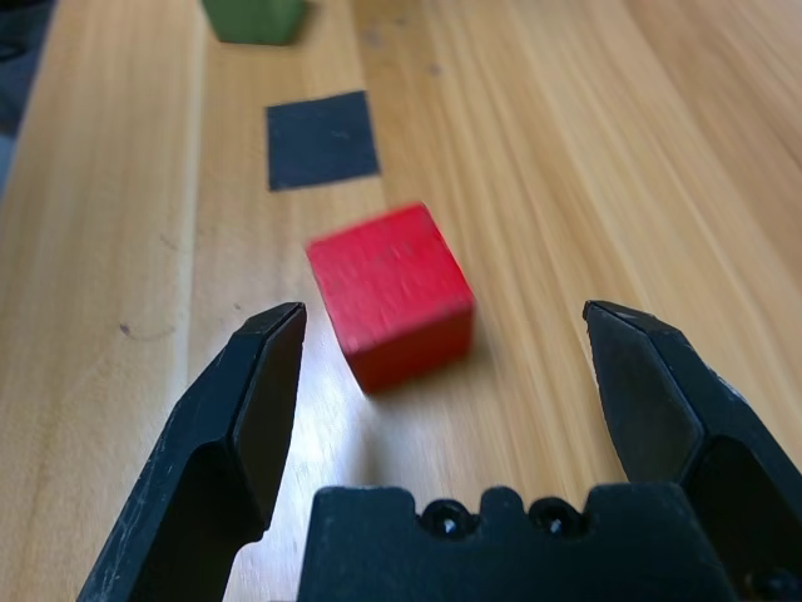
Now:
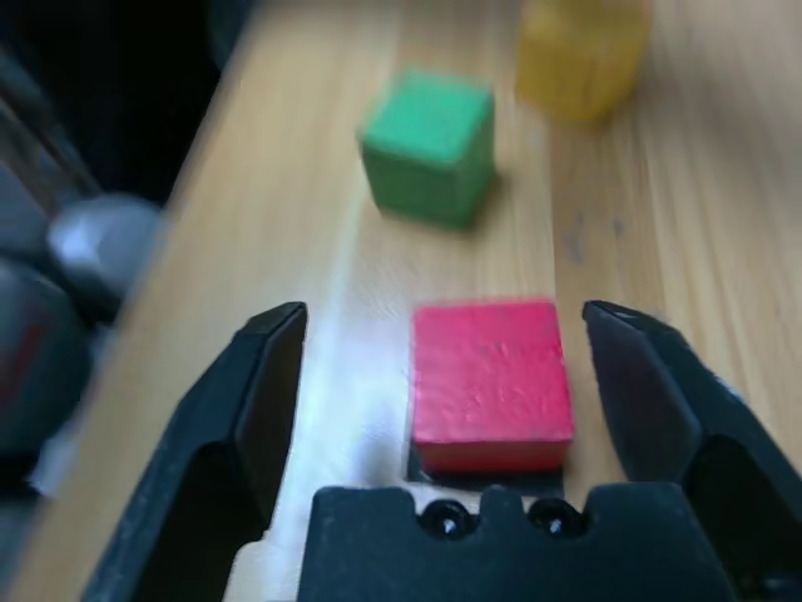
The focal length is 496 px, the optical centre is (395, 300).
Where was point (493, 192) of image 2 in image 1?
[306, 16]
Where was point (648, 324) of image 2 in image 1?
on the gripper
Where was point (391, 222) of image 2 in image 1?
[230, 45]
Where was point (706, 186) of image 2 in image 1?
out of view
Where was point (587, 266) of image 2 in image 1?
[382, 48]
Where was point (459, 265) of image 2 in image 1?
[288, 65]
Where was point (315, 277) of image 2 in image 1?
[173, 94]
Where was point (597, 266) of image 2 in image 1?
[389, 47]
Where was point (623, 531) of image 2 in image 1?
on the gripper
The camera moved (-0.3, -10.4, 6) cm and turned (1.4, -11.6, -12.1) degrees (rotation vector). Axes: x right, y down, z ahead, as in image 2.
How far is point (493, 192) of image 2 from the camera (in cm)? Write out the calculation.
In image 1: (306, 16)
Lens distortion: small
Without the rotation = (306, 16) rotated by (-1.4, 11.6, 12.1) degrees = (466, 31)
Disparity in y = 31 - 192 = -161 px
Pixels from centre = 31 - 300 = -269 px
Depth = (focal length · move down - pixels from centre · move ahead) / disparity = (496 · (-10.4) - (-269) · 6) / (-161) = (-5158.4 - (-1614)) / (-161) = -3544.4 / (-161) = 22.0 cm
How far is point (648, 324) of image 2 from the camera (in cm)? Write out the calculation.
In image 1: it moves with the camera, so can't triangulate
Depth by eye ≈ 10.1 cm
